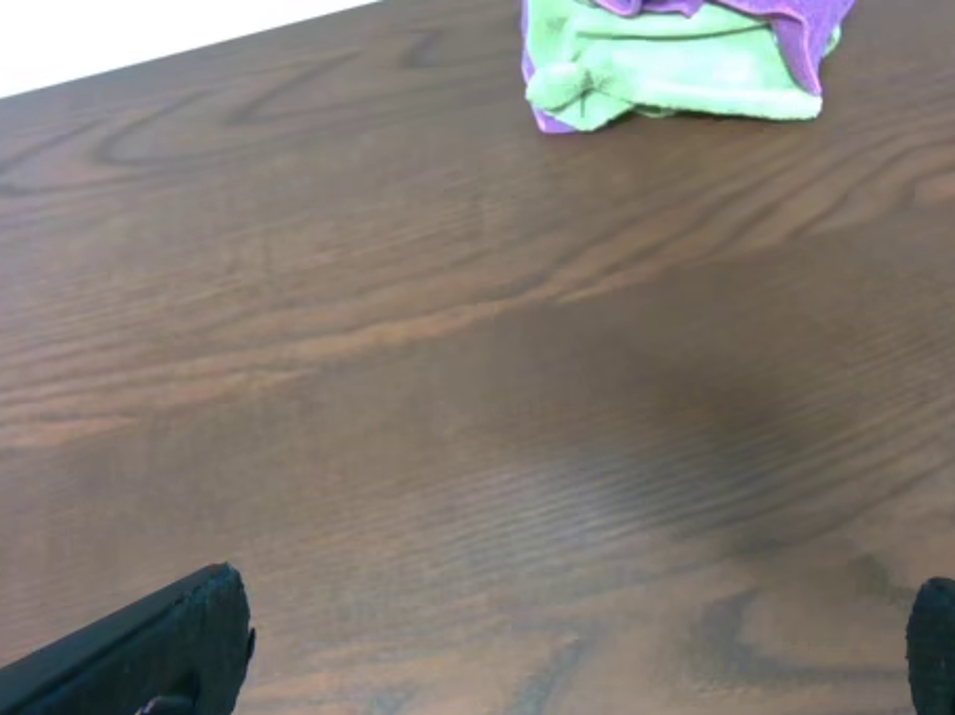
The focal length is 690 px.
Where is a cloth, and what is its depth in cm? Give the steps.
Location: (651, 64)
Endpoints: (524, 65), (783, 65)
Apparent span = 783 - 524 = 259 px
Real span: about 16.3 cm
Depth = focal length * real span / apparent span = 690 * 16.3 / 259 = 43.4 cm
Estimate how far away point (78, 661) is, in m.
0.070
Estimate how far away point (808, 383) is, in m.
0.353
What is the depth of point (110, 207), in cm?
47.2
